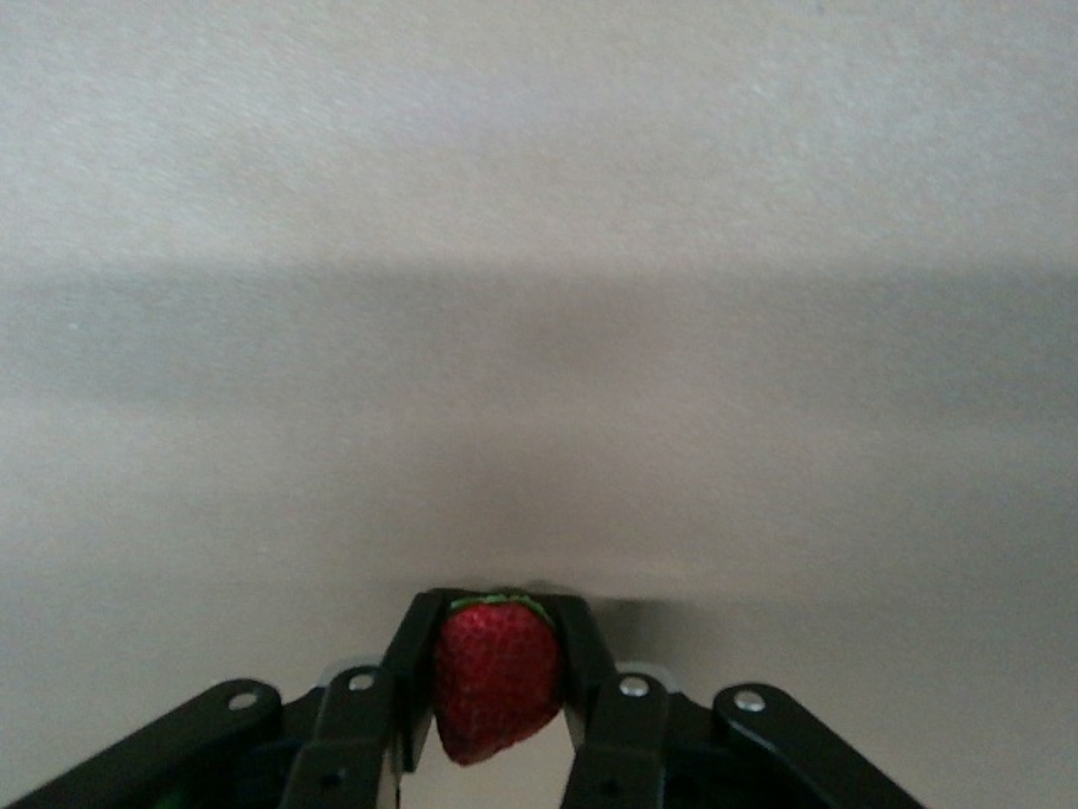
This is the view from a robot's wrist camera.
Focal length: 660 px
- breadth of the strawberry (mm): 26
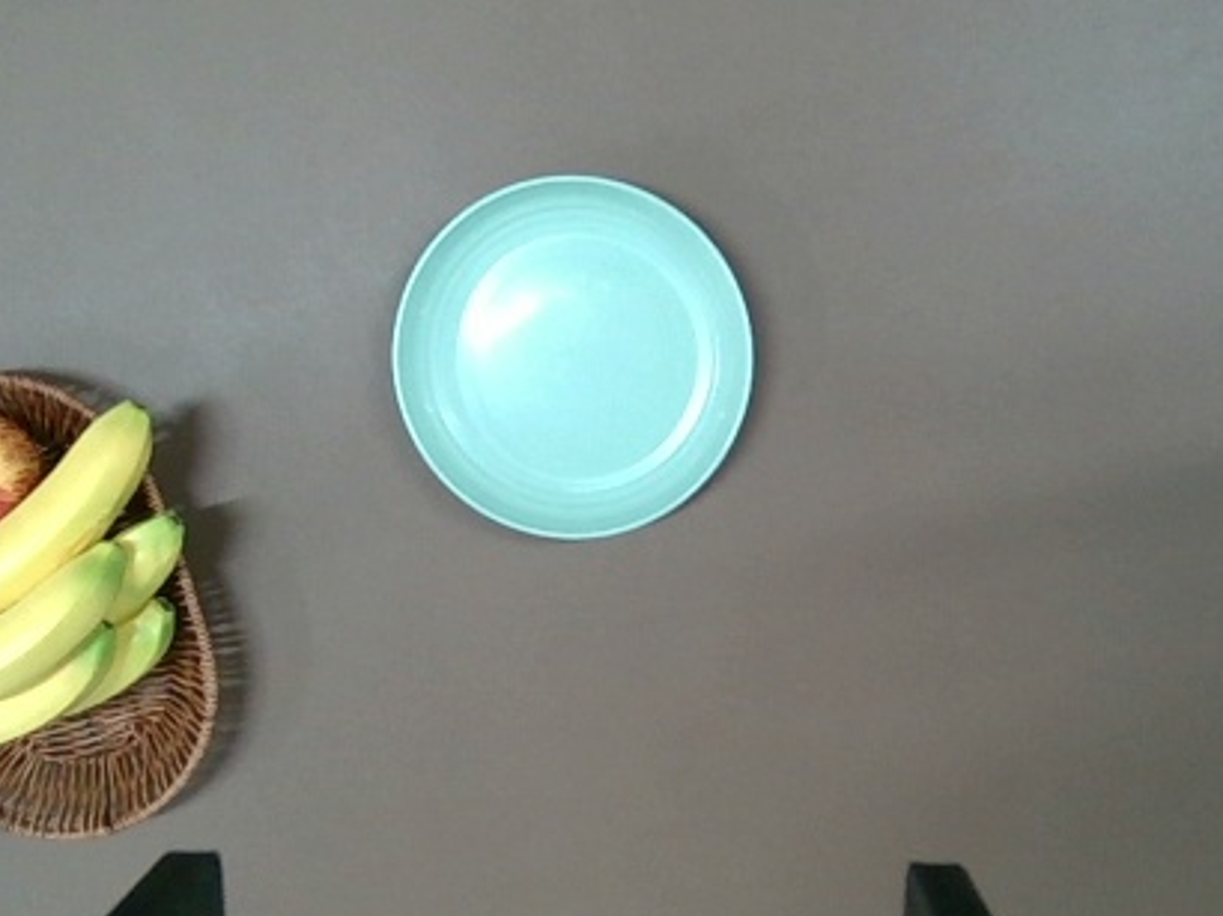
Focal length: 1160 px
- breadth of the plate at [574, 347] (mm): 197
